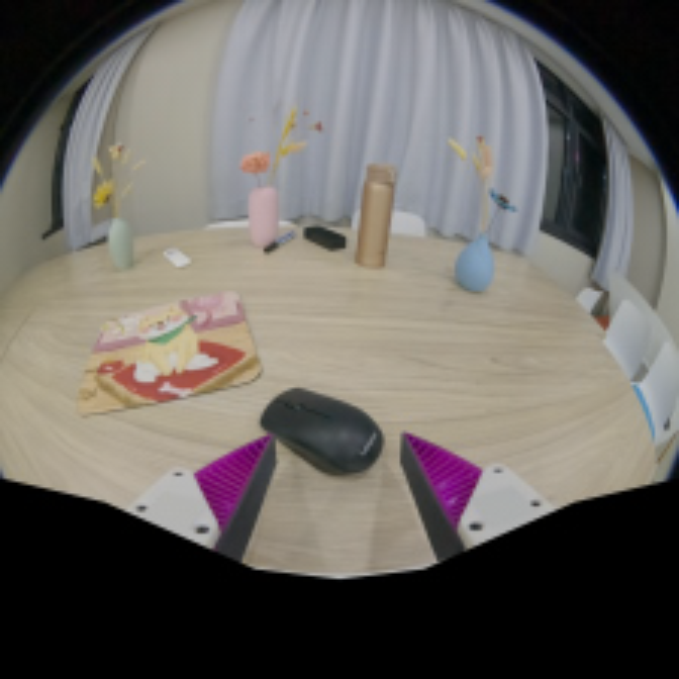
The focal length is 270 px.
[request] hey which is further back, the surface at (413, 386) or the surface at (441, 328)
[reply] The farther one is the surface at (441, 328).
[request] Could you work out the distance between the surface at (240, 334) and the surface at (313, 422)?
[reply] Looks like 18 cm.
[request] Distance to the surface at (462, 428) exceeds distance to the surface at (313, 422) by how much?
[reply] Approximately 4 cm.
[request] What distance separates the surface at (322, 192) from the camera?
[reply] Looks like 101 cm.
